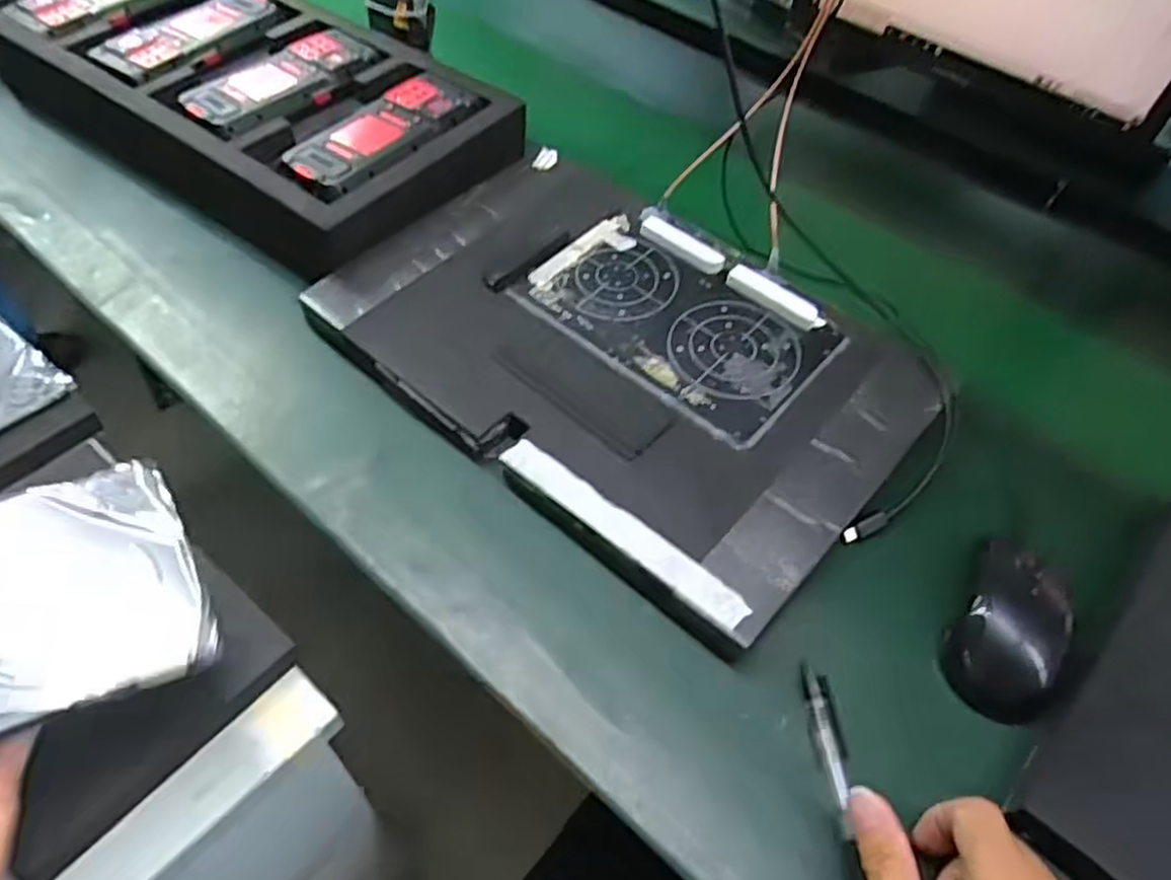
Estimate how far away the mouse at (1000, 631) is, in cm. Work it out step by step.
Opposite edges: (1036, 556), (975, 711)
True size ≈ 9.6 cm
Size in pixels = sqrt((1036 - 975)^2 + (711 - 556)^2) = 167 px
Focal length ≈ 760 px
Distance = focal length * true size / size in pixels = 760 * 9.6 / 167 = 43.7 cm
